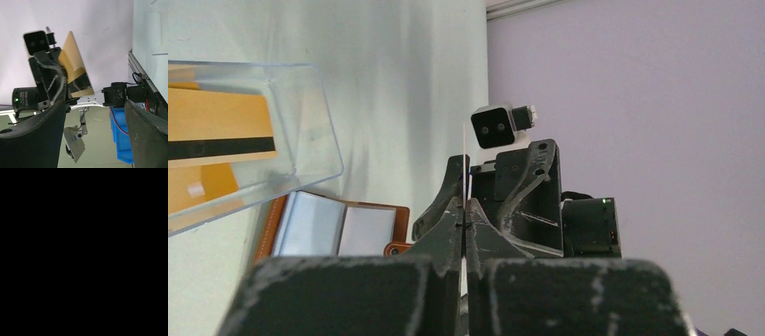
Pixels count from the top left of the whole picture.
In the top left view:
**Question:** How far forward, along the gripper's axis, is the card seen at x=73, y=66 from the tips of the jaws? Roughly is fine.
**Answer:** approximately 3 cm

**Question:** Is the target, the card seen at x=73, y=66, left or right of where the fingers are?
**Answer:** left

